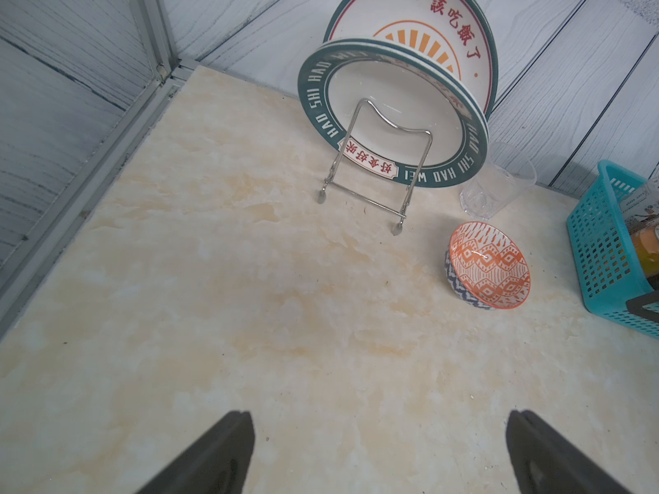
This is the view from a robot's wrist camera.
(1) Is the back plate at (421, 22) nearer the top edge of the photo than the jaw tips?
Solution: yes
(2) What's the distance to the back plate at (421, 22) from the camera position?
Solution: 27.6 cm
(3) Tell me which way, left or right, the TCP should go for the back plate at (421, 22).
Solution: right
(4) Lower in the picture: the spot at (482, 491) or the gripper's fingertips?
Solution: the spot at (482, 491)
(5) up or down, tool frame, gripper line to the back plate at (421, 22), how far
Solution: 16.2 cm up
